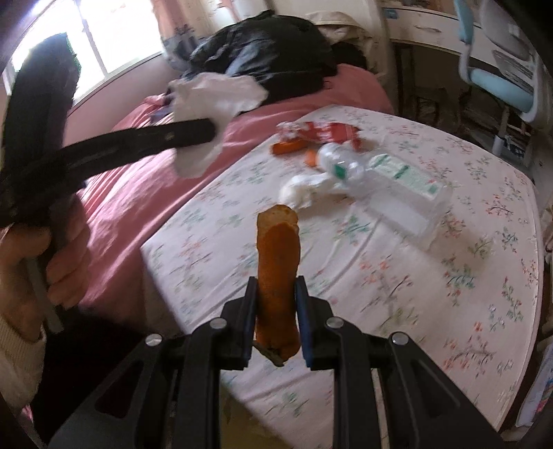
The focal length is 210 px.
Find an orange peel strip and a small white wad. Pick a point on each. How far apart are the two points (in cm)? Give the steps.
Orange peel strip: at (278, 263), depth ~ 10.3 cm
Small white wad: at (301, 188), depth ~ 24.4 cm
Gap across the image ~ 7.1 cm
Depth gap = 24.4 - 10.3 = 14.1 cm
Total distance = sqrt(gap across the image**2 + depth gap**2) = sqrt(7.1**2 + 14.1**2) = 15.8 cm
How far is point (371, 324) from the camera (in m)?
0.152
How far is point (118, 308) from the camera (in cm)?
27.7
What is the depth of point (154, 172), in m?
0.345
